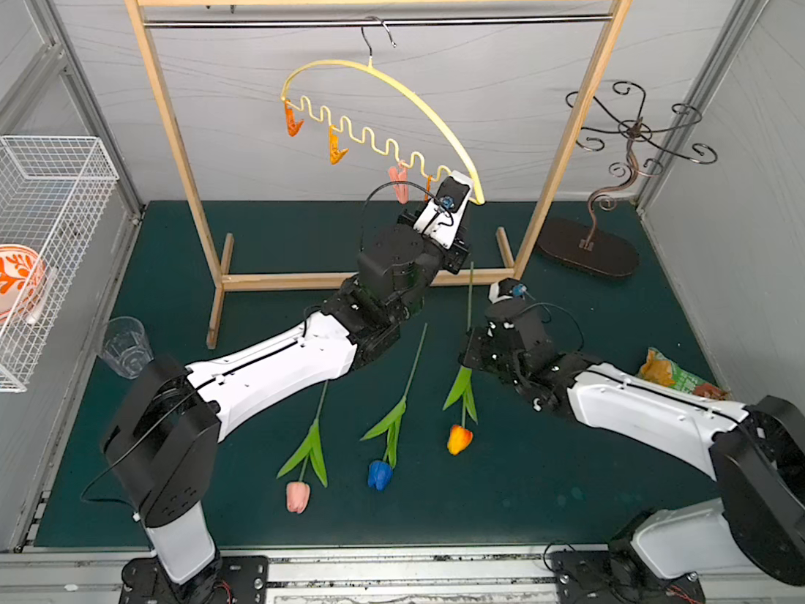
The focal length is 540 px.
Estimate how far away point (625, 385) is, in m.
0.588
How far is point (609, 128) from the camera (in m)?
0.914
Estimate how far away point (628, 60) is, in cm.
100.8
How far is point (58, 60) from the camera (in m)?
0.950
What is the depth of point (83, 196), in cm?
73.3
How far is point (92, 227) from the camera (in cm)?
75.5
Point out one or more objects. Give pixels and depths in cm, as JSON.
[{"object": "blue tulip flower", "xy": [380, 471], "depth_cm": 82.6}, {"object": "orange white patterned bowl", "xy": [17, 273], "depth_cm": 69.0}, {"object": "bronze wire jewelry stand", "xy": [648, 143], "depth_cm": 89.9}, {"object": "aluminium base rail", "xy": [12, 583], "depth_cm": 75.0}, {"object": "clear faceted drinking glass", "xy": [127, 351], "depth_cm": 98.4}]
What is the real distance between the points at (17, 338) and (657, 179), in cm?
123.2
